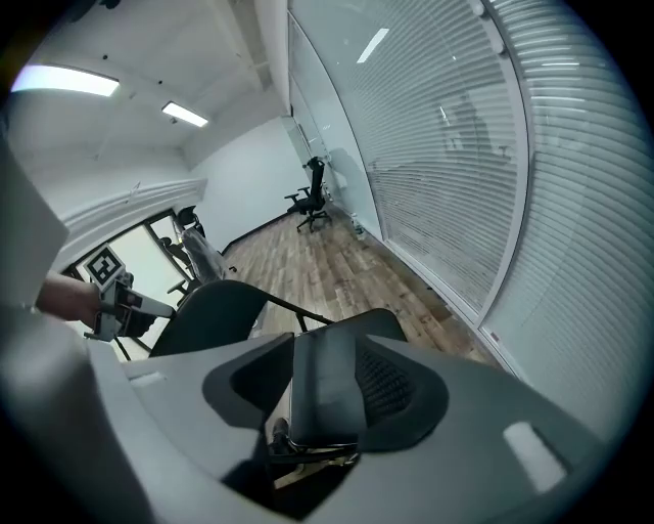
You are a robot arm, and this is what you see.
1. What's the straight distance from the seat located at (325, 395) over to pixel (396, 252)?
Roughly 4.1ft.
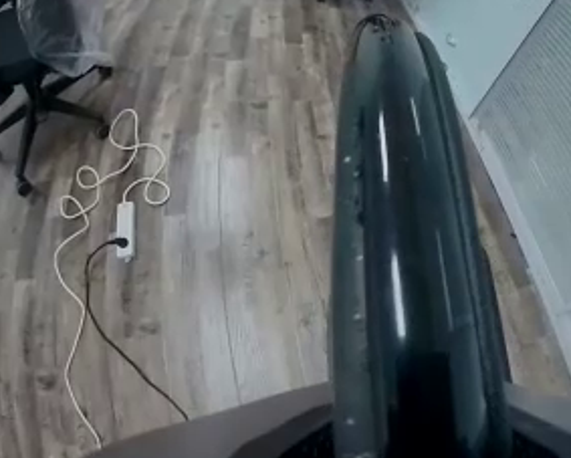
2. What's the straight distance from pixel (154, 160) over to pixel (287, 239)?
Roughly 2.1ft.
